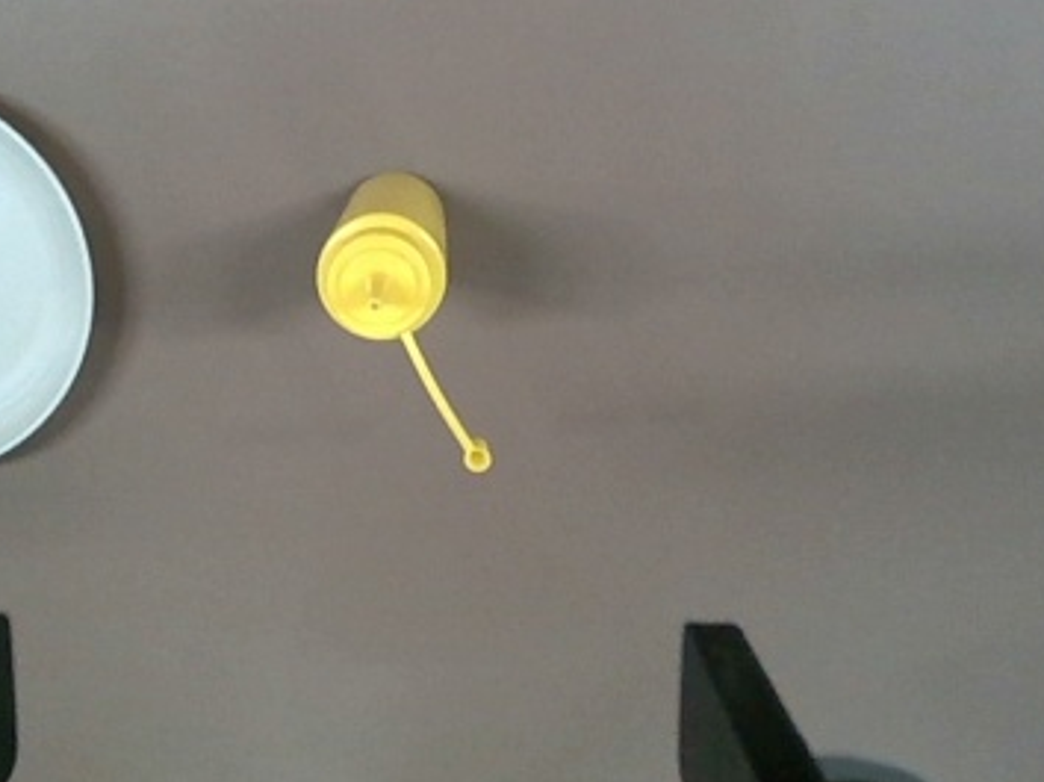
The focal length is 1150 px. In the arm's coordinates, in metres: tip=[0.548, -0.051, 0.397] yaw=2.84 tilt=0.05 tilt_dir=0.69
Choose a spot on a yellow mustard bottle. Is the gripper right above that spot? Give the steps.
Yellow mustard bottle: at (381, 258)
Spot straight below the gripper: (413, 290)
Gap right in the picture ≈ -0.011 m
Gap up in the picture ≈ 0.012 m
Picture right, in the arm's axes = (cos(yaw), sin(yaw)) = (cos(2.84), sin(2.84)) = (-0.955, 0.297)
Picture up, in the arm's axes = (-sin(yaw), cos(yaw)) = (-0.297, -0.955)
Move = gap right · picture right + gap up · picture up = -0.011 · (-0.955, 0.297) + 0.012 · (-0.297, -0.955) = (0.007, -0.015) m
Goal = tip + move = (0.548, -0.051) + (0.007, -0.015) = (0.555, -0.066) m
Length of the move = √(0.007² + (-0.015)²) = 0.017 m
Lined up (within 0.02 m)? 0.017 < 0.02, so yes
